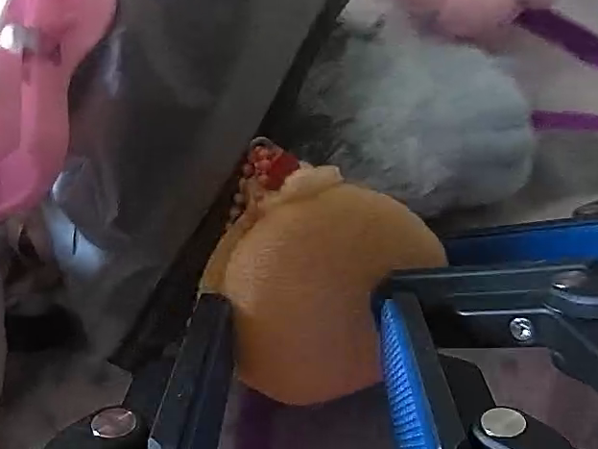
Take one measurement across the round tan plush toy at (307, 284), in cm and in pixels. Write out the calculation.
Physical span ≈ 4.9 cm
Opposite edges: (254, 387), (359, 186)
Span in pixels = √((359 - 254)² + (387 - 186)²) = 227 px
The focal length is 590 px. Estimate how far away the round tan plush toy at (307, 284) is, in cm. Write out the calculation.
Depth = focal length · physical span / span in pixels = 590 · 4.9 / 227 = 12.7 cm
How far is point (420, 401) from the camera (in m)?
0.084
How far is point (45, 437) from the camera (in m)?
0.126
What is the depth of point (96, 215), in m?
0.119
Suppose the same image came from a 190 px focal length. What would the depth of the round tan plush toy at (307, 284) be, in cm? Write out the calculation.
Depth = focal length · physical span / span in pixels = 190 · 4.9 / 227 = 4.1 cm
